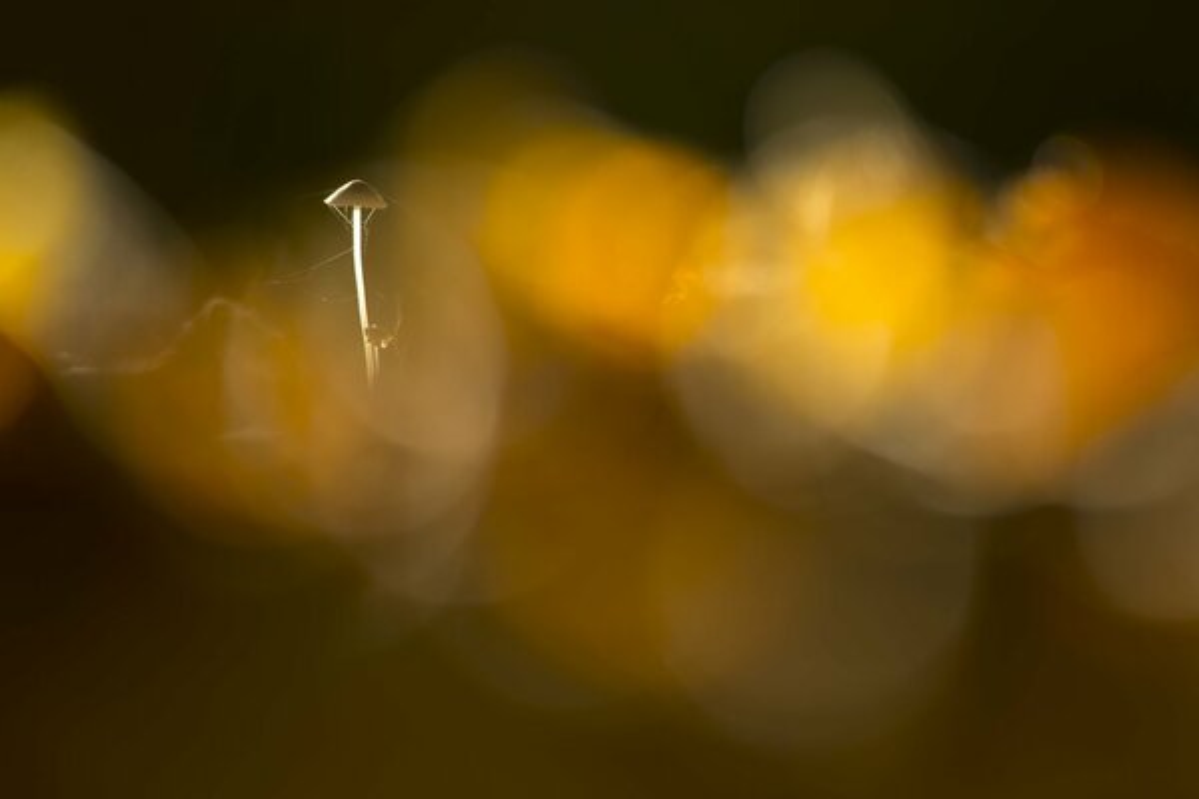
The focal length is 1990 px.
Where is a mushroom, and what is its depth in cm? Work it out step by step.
Position in the image: (358, 222)
Edge pixels: (354, 180), (372, 386)
Apparent size = √((372 − 354)² + (386 − 180)²) = 207 px
True size ≈ 3.6 cm
Distance from the camera = focal length × true size / apparent size = 1990 × 3.6 / 207 = 34.6 cm
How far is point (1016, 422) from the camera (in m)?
0.347
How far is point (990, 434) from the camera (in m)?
0.347
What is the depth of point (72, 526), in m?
0.347
